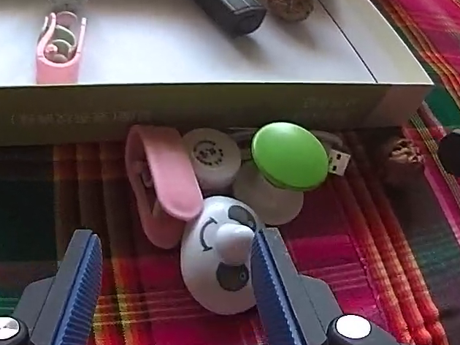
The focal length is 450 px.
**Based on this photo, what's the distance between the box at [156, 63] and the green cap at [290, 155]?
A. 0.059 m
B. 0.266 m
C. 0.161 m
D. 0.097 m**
D

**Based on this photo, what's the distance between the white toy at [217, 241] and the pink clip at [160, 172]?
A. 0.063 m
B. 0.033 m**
B

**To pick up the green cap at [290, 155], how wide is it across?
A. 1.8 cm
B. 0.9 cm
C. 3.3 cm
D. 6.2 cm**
C

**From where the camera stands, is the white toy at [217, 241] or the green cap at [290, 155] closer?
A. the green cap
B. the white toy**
B

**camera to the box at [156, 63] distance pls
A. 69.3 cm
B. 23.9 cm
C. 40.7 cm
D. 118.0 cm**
B

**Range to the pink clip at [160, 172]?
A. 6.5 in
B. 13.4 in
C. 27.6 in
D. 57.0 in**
A

